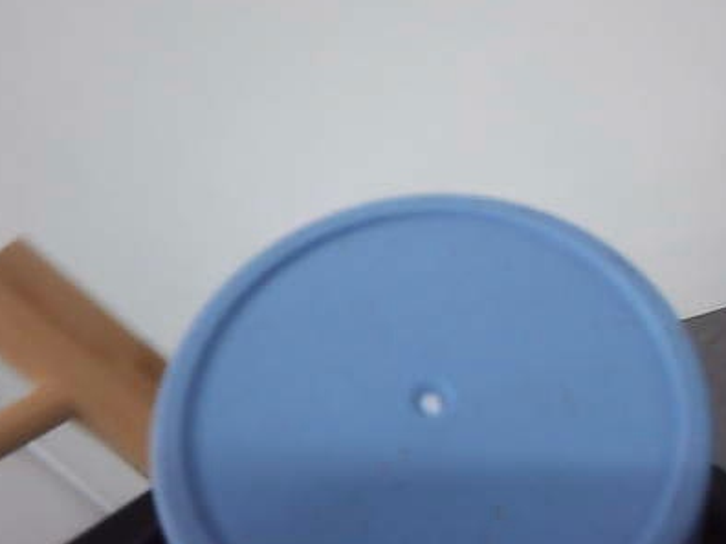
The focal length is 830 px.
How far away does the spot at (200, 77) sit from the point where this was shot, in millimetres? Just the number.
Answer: 762
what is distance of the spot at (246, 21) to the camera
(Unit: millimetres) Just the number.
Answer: 687
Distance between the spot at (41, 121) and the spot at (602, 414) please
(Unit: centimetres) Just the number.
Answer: 85
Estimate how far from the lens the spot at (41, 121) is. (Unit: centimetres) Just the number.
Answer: 85
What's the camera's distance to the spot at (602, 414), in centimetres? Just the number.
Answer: 8
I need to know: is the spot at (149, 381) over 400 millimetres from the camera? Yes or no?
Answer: no
